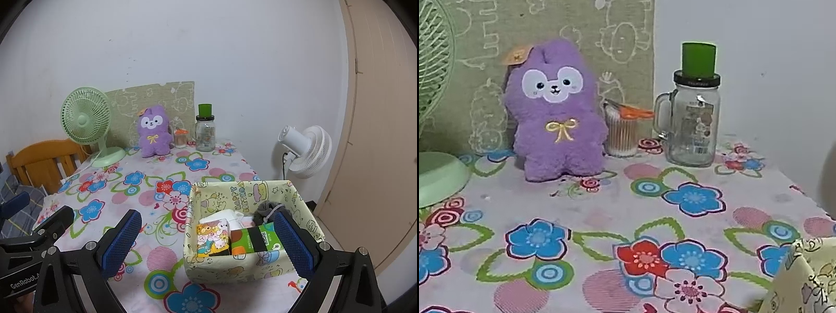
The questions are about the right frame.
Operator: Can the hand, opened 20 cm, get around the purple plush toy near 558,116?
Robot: Yes
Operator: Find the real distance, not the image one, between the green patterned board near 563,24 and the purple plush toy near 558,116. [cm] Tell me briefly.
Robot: Somewhere around 17.6 cm.
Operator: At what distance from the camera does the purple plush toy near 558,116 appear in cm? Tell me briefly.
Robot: The camera is 59.4 cm from the purple plush toy near 558,116.
